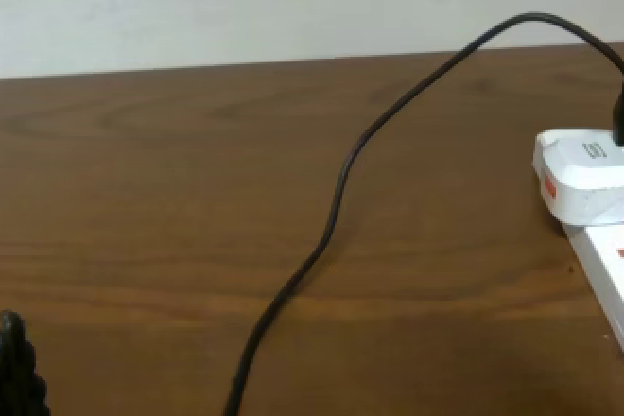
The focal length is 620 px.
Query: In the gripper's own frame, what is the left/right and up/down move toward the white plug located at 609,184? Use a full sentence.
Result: To center the white plug located at 609,184 on the tool axis, the gripper moves 144 millimeters right and 75 millimeters down.
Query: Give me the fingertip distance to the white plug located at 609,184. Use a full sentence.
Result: The gap between the jaw tips and the white plug located at 609,184 is about 266 millimeters.
